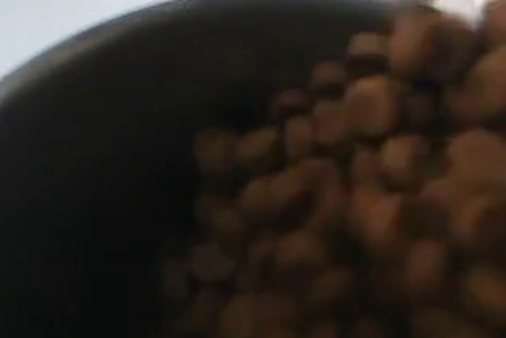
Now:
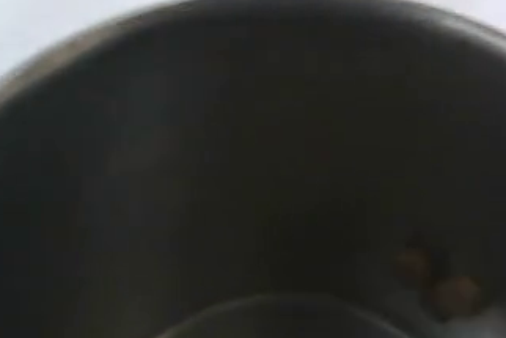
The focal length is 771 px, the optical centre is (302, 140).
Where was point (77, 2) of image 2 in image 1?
out of view
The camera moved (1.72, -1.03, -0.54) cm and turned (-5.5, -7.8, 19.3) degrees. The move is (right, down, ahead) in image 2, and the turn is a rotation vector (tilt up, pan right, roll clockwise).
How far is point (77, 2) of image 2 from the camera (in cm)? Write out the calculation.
Match in image 1: out of view, so can't triangulate
Depth ≈ 47.6 cm
